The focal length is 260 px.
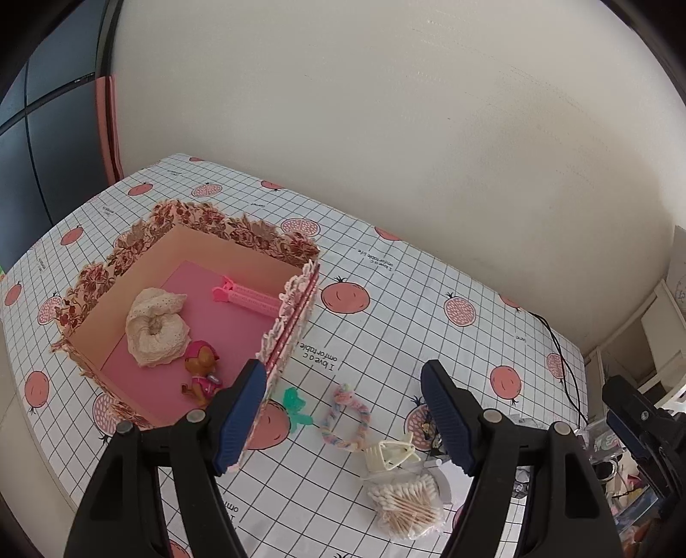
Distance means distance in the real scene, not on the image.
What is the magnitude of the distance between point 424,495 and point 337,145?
2.051 feet

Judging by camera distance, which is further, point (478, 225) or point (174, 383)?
point (478, 225)

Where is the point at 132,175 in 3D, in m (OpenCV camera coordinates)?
(-0.600, -0.344, 0.519)

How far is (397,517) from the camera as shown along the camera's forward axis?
189 millimetres

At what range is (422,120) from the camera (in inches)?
15.75

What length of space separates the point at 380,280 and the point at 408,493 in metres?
0.318

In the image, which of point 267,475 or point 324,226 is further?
point 324,226

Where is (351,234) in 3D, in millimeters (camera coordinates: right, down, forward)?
(19, -117, 495)

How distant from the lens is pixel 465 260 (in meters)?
0.542

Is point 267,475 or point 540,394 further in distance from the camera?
point 540,394

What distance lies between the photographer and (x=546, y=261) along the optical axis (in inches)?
17.30

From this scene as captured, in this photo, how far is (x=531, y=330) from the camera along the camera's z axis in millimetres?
435

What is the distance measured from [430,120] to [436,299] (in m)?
0.335

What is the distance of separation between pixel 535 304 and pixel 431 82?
53.0cm

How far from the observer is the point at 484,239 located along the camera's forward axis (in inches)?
19.31

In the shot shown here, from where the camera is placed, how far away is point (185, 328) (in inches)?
11.08

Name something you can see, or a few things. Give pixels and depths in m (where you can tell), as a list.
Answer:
- green clip [296, 408]: 0.238 m
- small toy pup [203, 371]: 0.244 m
- pastel braided ring [347, 419]
- cream lace scrunchie [157, 329]
- pink clip [249, 295]: 0.326 m
- floral box [240, 233]: 0.297 m

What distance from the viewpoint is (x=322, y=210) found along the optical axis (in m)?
0.528
